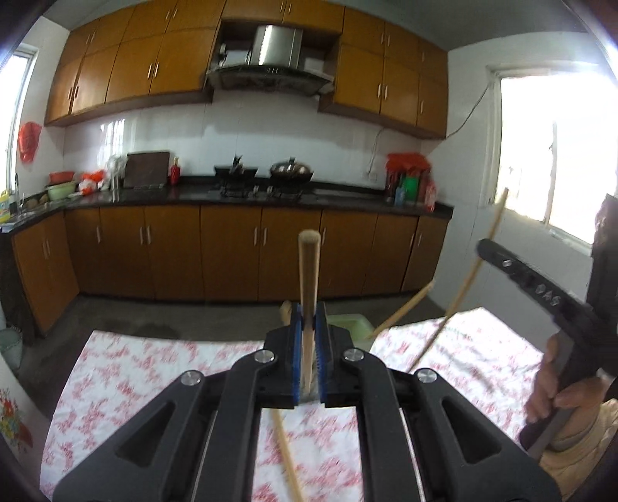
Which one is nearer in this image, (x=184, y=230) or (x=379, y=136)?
(x=184, y=230)

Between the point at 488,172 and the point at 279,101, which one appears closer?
the point at 488,172

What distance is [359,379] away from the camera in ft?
0.226

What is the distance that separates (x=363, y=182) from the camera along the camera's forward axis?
2.131 meters

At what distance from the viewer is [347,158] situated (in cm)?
201.3

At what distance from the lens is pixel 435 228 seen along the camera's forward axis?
5.944ft

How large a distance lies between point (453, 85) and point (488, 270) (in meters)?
1.695

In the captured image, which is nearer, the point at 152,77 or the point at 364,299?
the point at 152,77

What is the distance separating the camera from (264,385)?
67 millimetres

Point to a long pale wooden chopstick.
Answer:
(308, 270)

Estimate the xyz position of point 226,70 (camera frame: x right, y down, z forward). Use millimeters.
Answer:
(-526, -1174, 1130)

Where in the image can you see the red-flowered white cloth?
(135, 371)

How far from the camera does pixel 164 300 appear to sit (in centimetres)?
150.9

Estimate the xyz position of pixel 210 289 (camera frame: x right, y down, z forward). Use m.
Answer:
(-0.667, 0.253, 1.525)

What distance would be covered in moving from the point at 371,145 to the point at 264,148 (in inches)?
38.70

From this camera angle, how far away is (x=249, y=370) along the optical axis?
6.9cm

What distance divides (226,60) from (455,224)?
7.905ft

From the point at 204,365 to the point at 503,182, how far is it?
2176 millimetres

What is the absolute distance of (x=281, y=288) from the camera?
5.442 feet
